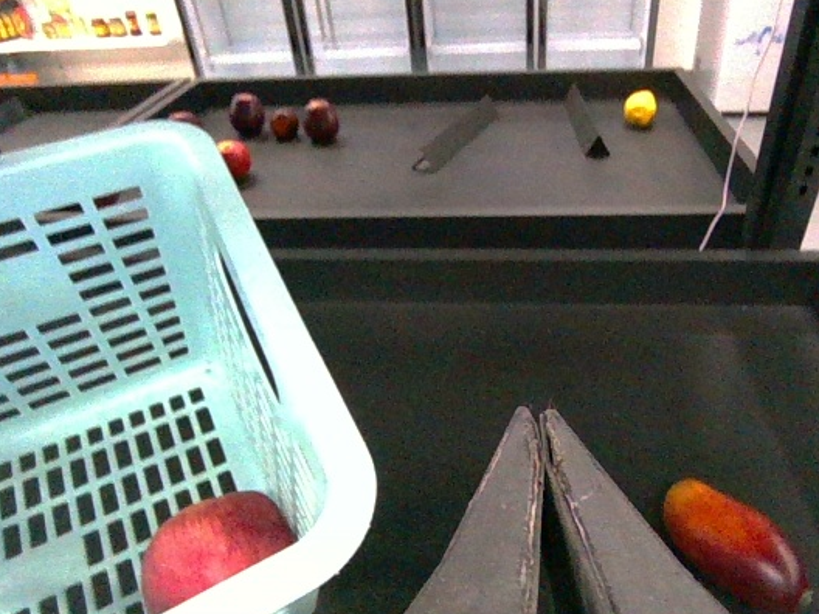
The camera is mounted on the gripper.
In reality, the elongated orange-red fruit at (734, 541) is 6.8 centimeters wide.
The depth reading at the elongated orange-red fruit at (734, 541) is 47.1 centimeters.
